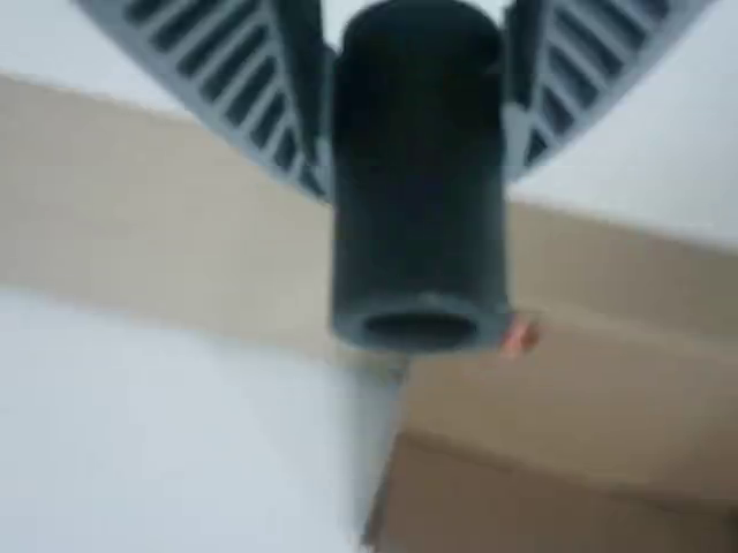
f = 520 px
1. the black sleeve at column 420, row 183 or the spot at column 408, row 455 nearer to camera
The black sleeve at column 420, row 183.
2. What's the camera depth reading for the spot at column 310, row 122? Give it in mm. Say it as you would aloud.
One hundred nineteen millimetres.
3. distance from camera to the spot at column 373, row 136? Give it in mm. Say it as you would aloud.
One hundred seventeen millimetres.
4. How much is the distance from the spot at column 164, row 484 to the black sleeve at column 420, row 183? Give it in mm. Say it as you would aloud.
Two hundred thirty-nine millimetres.
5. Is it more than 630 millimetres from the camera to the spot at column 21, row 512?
No.
